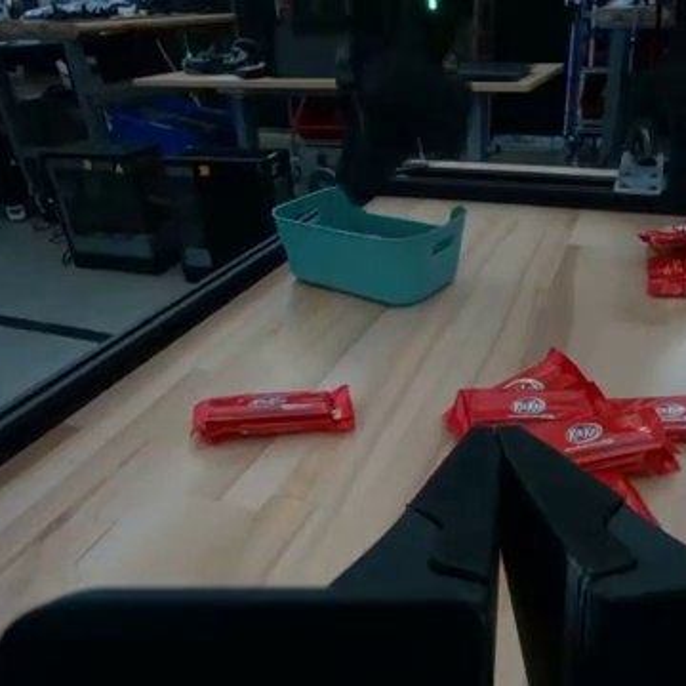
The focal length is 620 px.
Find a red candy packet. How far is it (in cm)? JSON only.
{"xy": [298, 410], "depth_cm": 35.2}
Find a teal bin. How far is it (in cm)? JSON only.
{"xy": [382, 258], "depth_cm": 46.8}
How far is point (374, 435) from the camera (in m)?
0.35
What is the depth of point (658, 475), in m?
0.31
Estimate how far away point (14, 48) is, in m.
3.18
